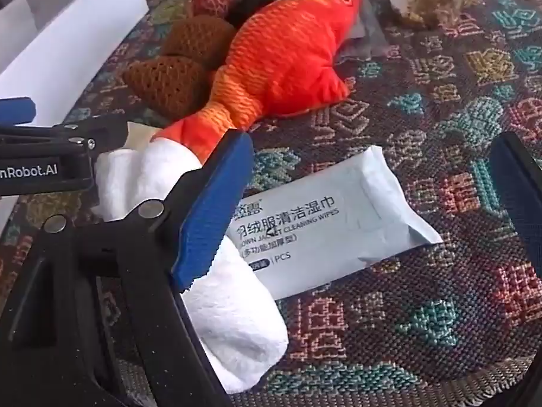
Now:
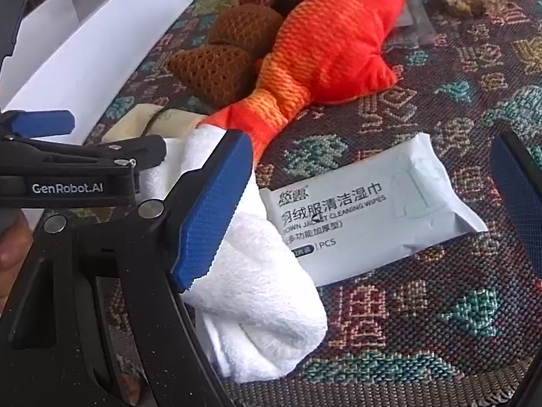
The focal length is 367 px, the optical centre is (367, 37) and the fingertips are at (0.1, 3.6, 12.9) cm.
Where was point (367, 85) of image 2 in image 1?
[320, 97]
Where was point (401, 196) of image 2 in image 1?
[354, 209]
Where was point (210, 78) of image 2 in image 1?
[164, 90]
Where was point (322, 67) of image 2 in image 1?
[275, 79]
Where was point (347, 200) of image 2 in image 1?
[301, 213]
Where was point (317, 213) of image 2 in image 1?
[271, 227]
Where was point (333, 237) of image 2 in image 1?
[288, 251]
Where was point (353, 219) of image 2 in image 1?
[307, 232]
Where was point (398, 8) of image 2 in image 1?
[351, 20]
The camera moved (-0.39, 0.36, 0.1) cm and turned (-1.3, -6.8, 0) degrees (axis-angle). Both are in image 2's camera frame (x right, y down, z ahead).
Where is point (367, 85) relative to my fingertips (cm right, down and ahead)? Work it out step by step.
Same point in image 1: (320, 97)
Lens distortion: small
With the camera's turn undone = (320, 97) rotated by (1.3, 6.8, 0) degrees = (364, 88)
Disparity in x = 364 - 367 = -3 px, too small to triangulate
Estimated depth ~ 30.5 cm
Right of the camera = (x - centre x) * depth / focal length = (367 - 367) * 30.5 / 367 = 0.0 cm
Down from the camera = (y - centre y) * depth / focal length = (85 - 37) * 30.5 / 367 = 4.0 cm
From the fingertips = (right, down, depth) - fingertips = (0.0, 4.0, 30.5) - (0.1, 3.6, 12.9) = (-0.1, 0.4, 17.6) cm
Between the fingers? no
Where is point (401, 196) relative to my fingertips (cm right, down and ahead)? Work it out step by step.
Same point in image 1: (354, 209)
Lens distortion: too large to triangulate
Estimated depth ~ 19.8 cm
Right of the camera ~ 2.0 cm
Down from the camera ~ 9.2 cm
From the fingertips = (right, down, depth) - fingertips = (2.0, 9.2, 19.8) - (0.1, 3.6, 12.9) = (1.9, 5.6, 6.9) cm
Between the fingers? no
